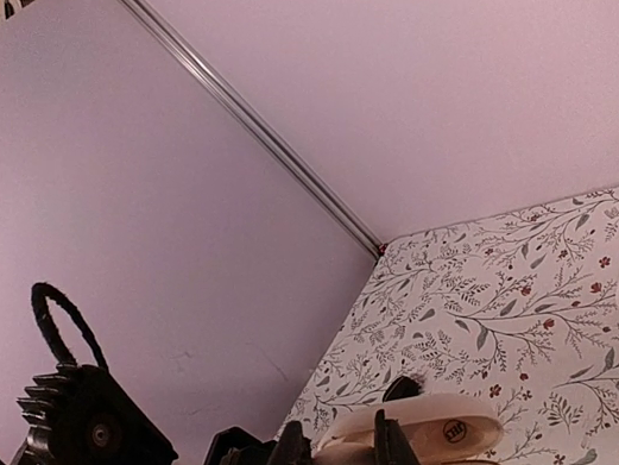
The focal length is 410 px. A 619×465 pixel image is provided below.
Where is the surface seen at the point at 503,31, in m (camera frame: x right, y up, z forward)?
(0.238, 0.251, 0.422)

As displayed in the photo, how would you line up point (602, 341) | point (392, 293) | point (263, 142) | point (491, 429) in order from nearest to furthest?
point (491, 429)
point (602, 341)
point (392, 293)
point (263, 142)

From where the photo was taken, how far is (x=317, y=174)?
86.9 centimetres

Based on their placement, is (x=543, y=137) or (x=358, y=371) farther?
(x=358, y=371)

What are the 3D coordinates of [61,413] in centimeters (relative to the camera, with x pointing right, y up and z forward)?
(-7.1, -5.1, 9.3)

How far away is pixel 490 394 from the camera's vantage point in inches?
16.64

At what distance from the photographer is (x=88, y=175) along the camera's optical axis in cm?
65.0

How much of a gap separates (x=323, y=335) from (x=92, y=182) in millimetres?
554

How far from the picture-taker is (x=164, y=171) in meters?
0.728

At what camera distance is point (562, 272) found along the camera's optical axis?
0.458 meters

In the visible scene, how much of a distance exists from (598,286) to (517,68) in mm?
294

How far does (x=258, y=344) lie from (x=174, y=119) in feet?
1.542

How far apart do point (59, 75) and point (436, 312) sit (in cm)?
80.1

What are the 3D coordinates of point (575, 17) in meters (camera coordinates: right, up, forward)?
(0.302, 0.249, 0.349)

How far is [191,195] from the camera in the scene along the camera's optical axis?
0.750m

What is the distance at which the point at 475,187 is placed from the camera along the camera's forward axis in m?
0.647

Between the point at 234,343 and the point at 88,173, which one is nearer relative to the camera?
the point at 88,173

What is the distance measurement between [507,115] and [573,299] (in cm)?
26.9

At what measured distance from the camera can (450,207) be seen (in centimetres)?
72.1

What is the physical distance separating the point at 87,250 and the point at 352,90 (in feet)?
1.727

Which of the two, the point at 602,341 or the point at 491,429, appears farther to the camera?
the point at 602,341

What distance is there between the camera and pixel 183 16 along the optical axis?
27.95 inches

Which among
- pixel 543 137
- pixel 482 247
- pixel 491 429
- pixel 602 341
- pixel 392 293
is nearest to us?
pixel 491 429
